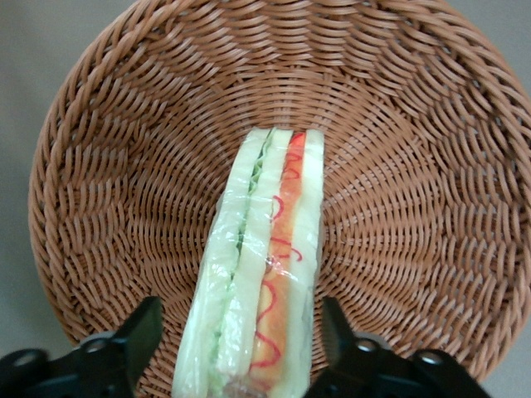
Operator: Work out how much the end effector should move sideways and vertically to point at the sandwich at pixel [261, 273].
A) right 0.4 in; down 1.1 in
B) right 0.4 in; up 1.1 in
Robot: B
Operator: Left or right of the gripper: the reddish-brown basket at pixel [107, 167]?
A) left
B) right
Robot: A
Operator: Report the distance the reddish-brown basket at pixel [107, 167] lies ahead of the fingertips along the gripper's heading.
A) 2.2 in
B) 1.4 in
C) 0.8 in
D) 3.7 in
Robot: A
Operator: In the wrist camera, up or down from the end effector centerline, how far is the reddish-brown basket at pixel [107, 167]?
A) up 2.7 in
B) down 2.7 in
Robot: A
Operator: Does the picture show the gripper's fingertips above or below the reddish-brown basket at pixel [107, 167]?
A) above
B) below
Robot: B
